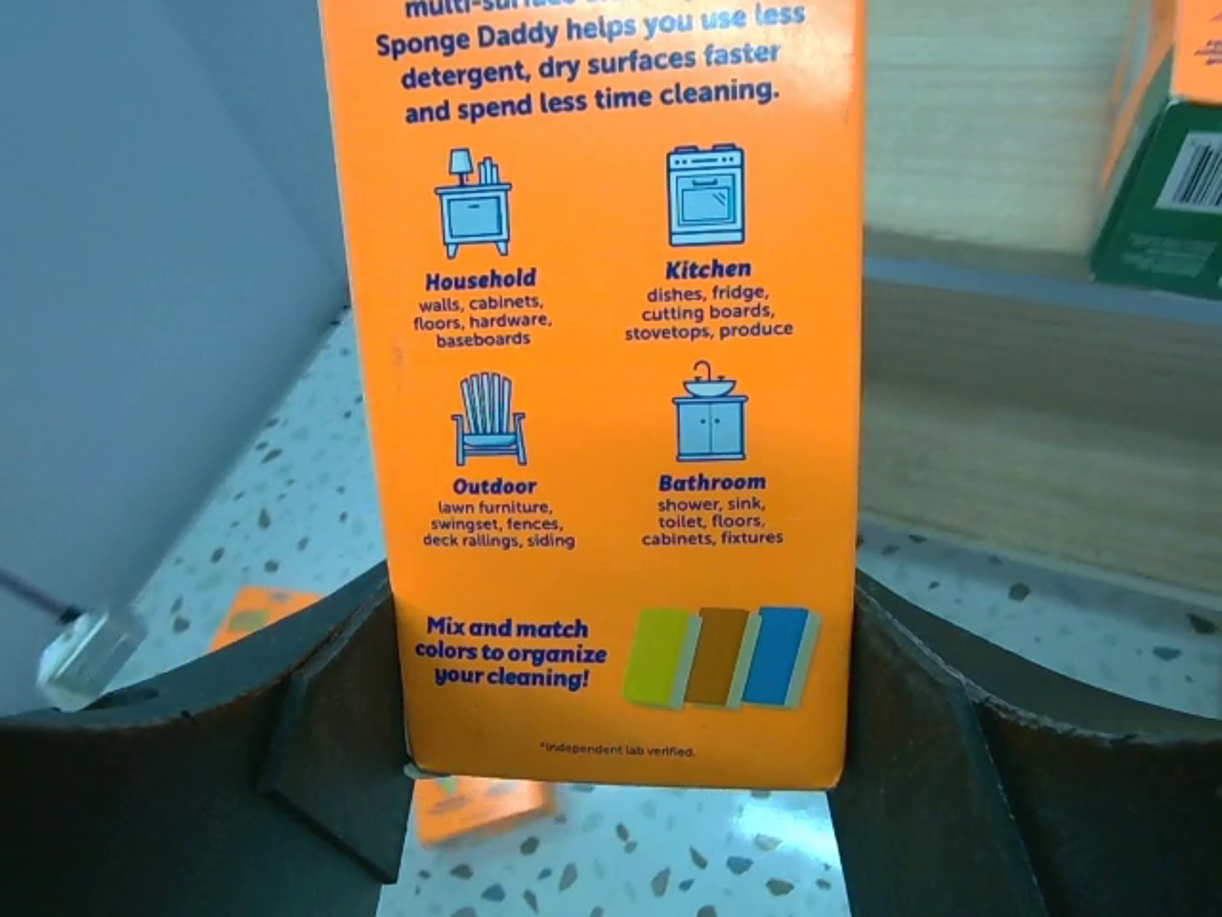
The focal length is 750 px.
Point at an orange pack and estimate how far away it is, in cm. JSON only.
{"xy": [600, 191], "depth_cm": 9.6}
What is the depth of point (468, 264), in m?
0.100
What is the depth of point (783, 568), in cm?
10.5
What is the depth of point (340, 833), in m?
0.094
